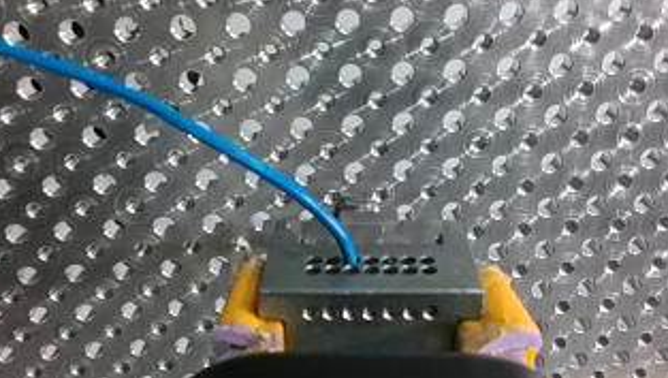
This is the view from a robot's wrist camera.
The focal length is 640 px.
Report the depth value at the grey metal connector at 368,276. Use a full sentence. Seen from the camera, the grey metal connector at 368,276 lies at a depth of 12.3 centimetres.
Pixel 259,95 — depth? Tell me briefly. The camera sees pixel 259,95 at a depth of 24.7 centimetres.
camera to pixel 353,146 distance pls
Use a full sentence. The estimated depth of pixel 353,146 from the camera is 25.4 centimetres.
